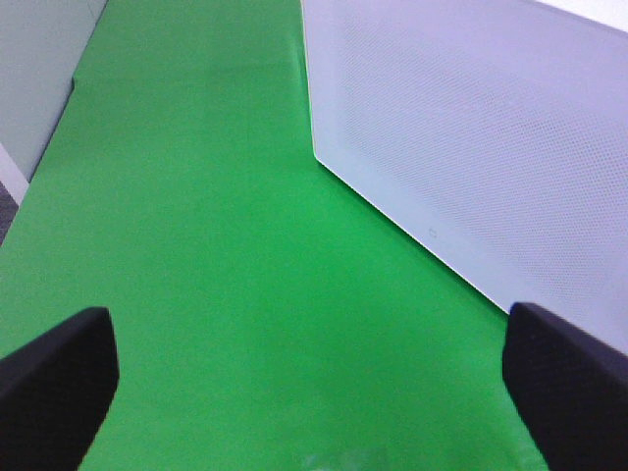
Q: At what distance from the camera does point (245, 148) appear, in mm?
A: 596 millimeters
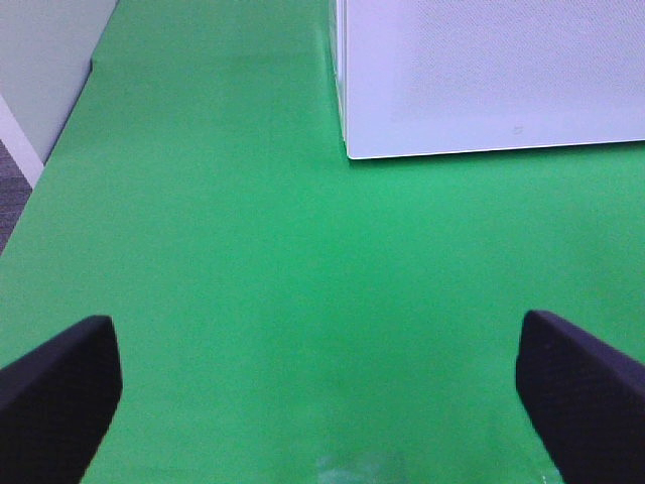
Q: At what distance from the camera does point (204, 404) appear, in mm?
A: 385 millimeters
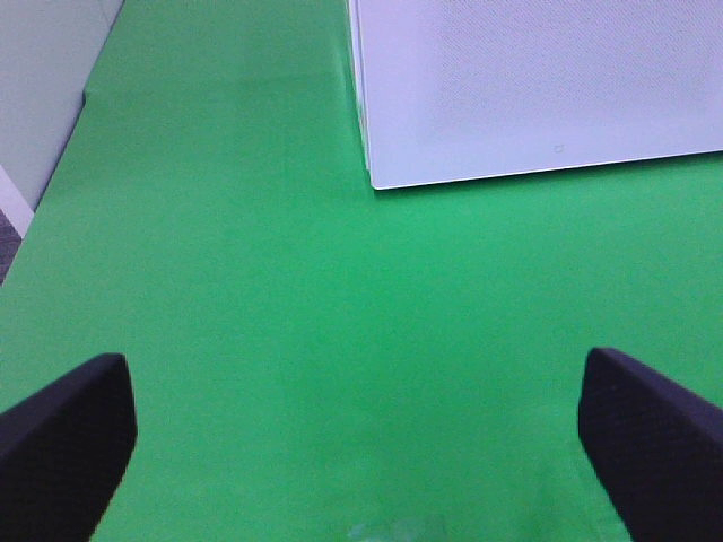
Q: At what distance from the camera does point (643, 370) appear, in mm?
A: 107 millimeters
